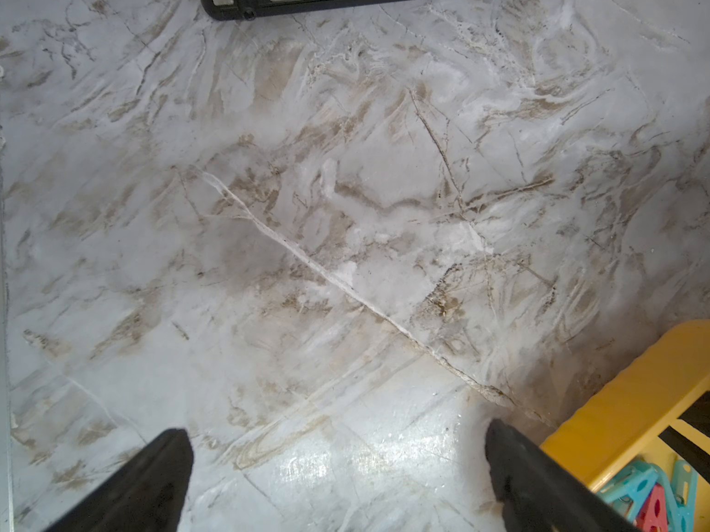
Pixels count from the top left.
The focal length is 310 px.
Input: the move, not forward, that aims the claw at the black latched case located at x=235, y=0?
A: 7.7 cm left, 14.8 cm down
B: 7.7 cm right, 14.8 cm up
C: 7.7 cm right, 14.8 cm down
D: 7.7 cm left, 14.8 cm up
Output: D
Input: Approach-axis distance from fingertips to the black latched case, please.
A: 14.4 cm
B: 9.4 cm
C: 6.1 cm
D: 22.3 cm
Output: D
